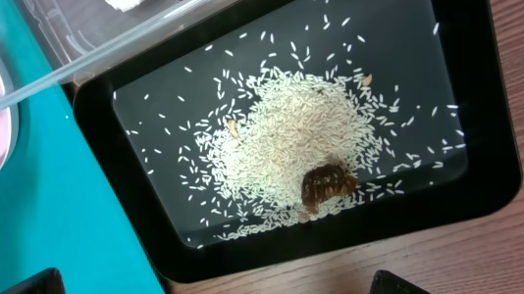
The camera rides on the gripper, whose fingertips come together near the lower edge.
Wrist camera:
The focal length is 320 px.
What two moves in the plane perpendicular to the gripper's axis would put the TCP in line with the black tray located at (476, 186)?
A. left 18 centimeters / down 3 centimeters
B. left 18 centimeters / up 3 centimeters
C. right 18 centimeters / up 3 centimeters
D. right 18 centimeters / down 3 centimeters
D. right 18 centimeters / down 3 centimeters

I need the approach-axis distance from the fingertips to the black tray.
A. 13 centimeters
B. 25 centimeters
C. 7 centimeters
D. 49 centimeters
A. 13 centimeters

